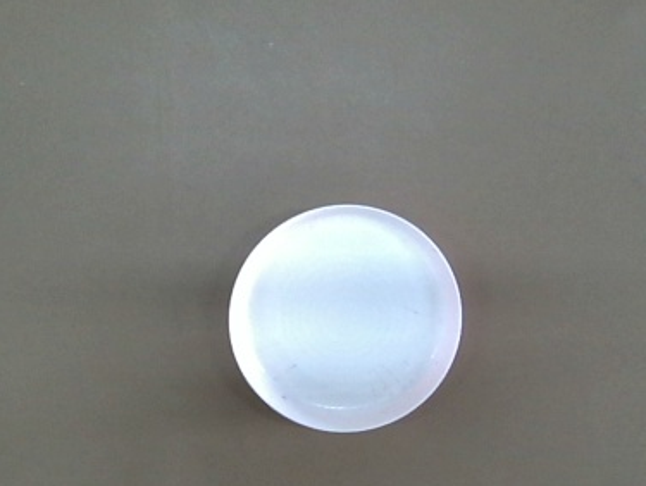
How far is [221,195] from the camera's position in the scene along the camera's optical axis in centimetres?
53.3

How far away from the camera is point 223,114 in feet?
1.728

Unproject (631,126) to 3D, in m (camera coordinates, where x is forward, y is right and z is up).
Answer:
(0.539, 0.243, 0.091)

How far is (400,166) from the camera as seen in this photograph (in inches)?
21.08

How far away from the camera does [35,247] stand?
532 mm

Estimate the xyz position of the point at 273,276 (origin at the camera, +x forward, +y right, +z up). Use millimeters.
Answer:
(536, -40, -28)

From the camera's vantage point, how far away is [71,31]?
0.517 m

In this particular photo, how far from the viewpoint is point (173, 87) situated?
52.3cm

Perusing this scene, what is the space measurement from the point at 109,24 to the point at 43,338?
0.834ft

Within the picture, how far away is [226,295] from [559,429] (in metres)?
0.305

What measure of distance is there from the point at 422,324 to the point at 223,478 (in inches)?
8.48

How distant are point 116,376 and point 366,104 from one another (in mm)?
300

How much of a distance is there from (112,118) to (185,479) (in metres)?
0.305

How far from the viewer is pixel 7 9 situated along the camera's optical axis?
0.514m

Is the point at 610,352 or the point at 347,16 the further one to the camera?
the point at 610,352

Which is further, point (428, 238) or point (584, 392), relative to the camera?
point (584, 392)

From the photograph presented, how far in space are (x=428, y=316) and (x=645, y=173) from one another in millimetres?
206

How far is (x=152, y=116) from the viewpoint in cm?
52.5

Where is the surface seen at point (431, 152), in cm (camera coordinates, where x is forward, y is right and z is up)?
(53.5, 8.5, 7.0)

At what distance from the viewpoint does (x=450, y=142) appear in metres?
0.535

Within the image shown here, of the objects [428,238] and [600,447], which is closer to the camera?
[428,238]
